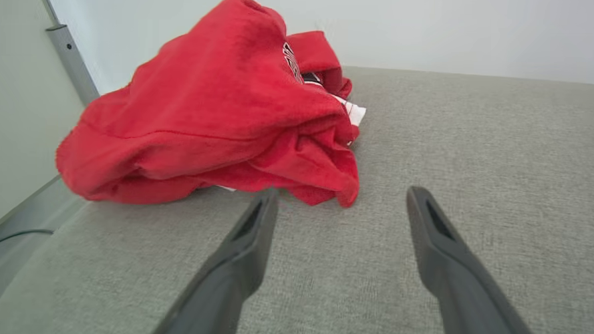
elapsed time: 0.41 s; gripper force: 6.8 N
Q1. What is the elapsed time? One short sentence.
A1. The elapsed time is 0.41 s.

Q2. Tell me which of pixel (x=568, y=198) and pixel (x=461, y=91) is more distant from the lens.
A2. Pixel (x=461, y=91).

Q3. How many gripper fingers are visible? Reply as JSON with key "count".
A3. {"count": 2}

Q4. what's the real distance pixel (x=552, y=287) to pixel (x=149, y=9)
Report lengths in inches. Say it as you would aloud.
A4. Thirty-three inches.

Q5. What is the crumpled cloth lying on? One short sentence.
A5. The crumpled cloth is lying on a flat grey surface.

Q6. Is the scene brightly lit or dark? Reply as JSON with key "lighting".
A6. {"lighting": "bright"}

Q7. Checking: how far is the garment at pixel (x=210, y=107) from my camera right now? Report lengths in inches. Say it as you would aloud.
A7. Seven inches.

